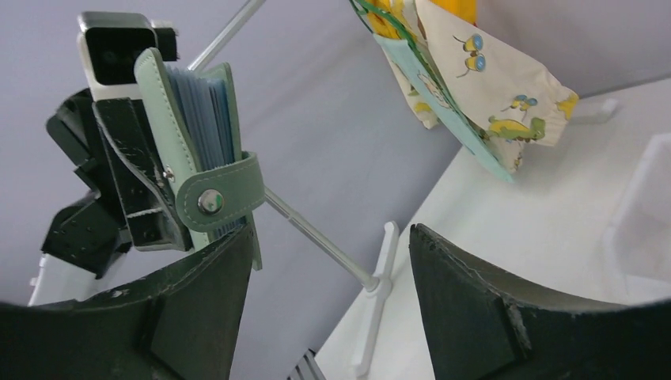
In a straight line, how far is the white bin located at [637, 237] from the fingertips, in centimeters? 37.2
